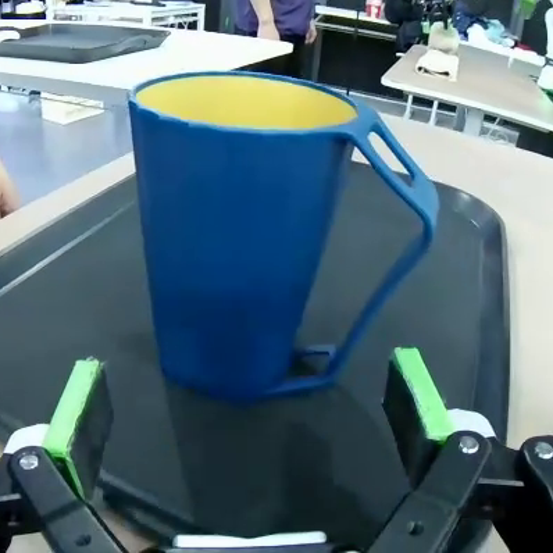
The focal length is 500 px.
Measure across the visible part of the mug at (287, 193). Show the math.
Real size ≈ 13.0 cm
Edges: (275, 77), (308, 389)
Apparent size = √((308 - 275)² + (389 - 77)²) = 314 px
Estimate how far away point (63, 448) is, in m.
0.102
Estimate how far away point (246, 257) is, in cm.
15.9
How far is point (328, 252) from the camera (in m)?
0.312
